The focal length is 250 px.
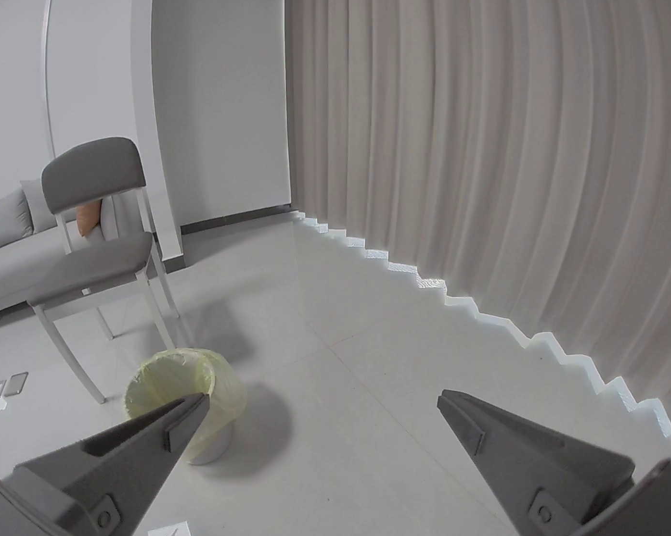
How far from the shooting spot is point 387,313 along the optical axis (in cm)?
108.2

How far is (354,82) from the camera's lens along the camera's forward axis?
130.8cm

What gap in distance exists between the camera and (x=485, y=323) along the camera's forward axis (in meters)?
1.00

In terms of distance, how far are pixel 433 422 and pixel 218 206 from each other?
2221 mm

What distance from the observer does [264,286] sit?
1.27m

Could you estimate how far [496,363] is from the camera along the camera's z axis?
80.2 centimetres

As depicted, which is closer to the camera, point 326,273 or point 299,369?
point 299,369

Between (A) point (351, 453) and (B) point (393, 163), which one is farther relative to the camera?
(B) point (393, 163)

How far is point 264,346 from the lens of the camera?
89.1 cm

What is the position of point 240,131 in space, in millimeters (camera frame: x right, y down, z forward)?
(-811, -1197, 1925)

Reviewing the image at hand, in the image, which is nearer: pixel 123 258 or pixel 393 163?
pixel 123 258

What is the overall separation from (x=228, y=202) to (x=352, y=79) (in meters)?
1.46

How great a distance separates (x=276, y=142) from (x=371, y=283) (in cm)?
168.2

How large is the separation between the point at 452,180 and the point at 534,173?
37.1 cm

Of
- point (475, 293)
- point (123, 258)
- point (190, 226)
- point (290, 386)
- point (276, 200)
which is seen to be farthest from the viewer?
point (276, 200)

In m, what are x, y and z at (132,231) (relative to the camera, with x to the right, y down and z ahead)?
(-1.169, -0.216, 1.168)

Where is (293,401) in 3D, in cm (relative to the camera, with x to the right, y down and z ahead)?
(-12.4, 40.3, 69.1)

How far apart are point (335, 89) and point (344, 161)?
50.1 centimetres

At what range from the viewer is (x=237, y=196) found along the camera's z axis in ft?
7.03

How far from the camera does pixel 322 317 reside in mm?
1056

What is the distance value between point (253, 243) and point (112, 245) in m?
1.17

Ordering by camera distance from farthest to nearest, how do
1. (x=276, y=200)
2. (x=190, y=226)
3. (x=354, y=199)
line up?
(x=276, y=200) > (x=190, y=226) > (x=354, y=199)

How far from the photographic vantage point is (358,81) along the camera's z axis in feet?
4.27
